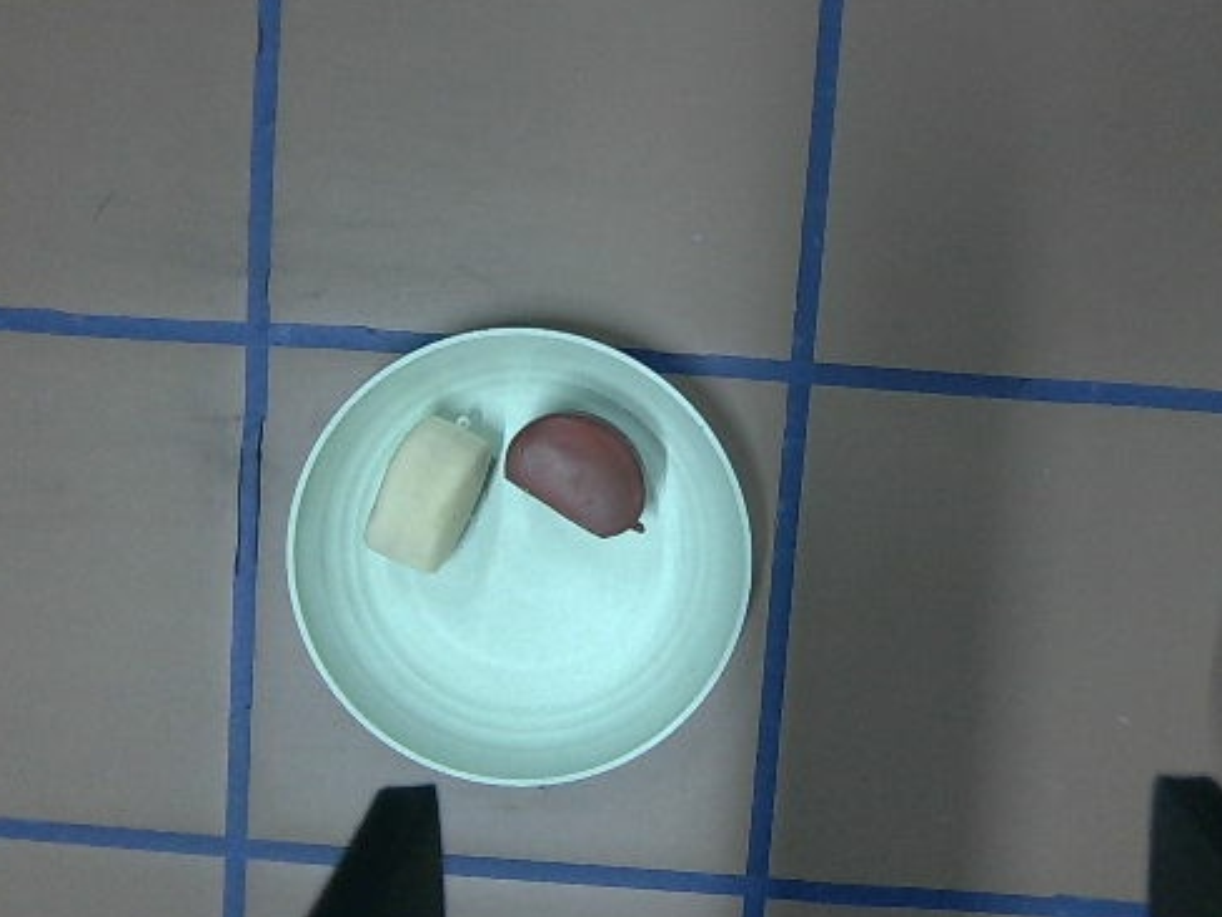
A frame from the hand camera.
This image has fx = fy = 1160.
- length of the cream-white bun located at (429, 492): 6.6 cm
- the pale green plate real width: 20.1 cm
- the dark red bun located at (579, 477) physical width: 5.9 cm
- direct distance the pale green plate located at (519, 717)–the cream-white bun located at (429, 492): 12.0 cm
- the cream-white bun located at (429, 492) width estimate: 4.2 cm
